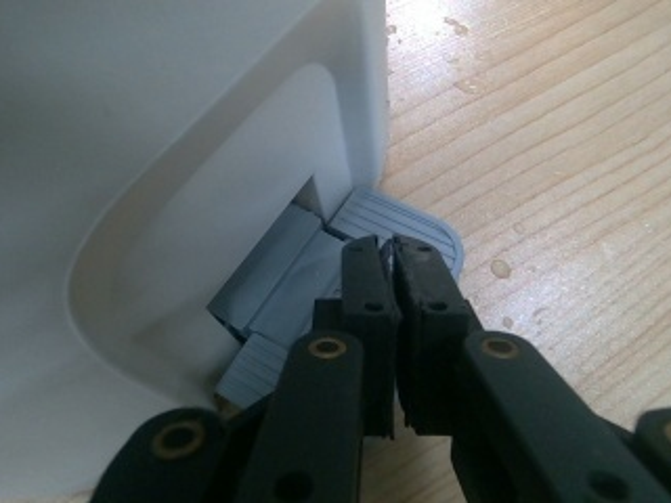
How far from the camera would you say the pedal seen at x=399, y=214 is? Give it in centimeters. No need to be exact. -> 12
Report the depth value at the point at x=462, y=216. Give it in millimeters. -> 141
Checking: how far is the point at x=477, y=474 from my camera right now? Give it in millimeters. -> 68
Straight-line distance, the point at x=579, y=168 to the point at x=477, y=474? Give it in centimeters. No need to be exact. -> 11
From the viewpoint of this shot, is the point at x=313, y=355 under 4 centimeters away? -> No
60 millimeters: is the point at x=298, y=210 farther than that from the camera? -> Yes
